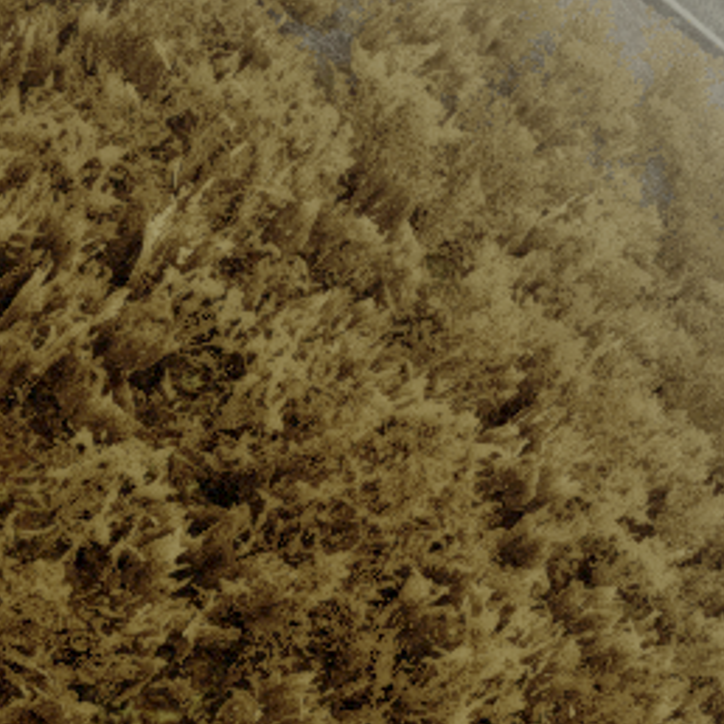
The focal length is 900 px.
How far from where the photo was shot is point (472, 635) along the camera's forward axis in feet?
11.5

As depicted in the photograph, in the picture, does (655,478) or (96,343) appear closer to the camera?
(96,343)

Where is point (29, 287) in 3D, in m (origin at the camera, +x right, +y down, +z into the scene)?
(-0.99, -0.23, 3.11)

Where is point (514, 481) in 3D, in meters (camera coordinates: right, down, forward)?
(0.79, 0.60, 4.44)

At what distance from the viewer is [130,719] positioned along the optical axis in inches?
117

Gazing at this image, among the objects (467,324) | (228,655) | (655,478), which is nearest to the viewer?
(228,655)

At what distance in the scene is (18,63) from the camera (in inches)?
149

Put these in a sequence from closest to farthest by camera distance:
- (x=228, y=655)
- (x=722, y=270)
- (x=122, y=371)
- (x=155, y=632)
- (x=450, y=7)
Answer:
1. (x=155, y=632)
2. (x=228, y=655)
3. (x=122, y=371)
4. (x=450, y=7)
5. (x=722, y=270)

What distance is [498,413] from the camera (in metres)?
4.83

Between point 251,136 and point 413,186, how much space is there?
43.8 inches

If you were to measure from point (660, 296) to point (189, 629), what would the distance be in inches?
194

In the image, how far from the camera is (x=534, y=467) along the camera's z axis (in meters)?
4.36

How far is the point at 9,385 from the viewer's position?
3.15 metres

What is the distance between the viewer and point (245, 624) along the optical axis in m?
3.33

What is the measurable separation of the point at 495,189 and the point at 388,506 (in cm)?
243

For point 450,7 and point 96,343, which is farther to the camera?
point 450,7

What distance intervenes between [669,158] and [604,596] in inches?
195

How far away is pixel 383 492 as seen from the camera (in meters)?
3.39

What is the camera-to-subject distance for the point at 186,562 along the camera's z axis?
10.8ft

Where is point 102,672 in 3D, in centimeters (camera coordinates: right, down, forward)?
(-71, 90, 282)

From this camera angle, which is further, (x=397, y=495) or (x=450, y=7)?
(x=450, y=7)

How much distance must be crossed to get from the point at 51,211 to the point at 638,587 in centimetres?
348

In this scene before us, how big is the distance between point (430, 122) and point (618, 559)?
246 centimetres
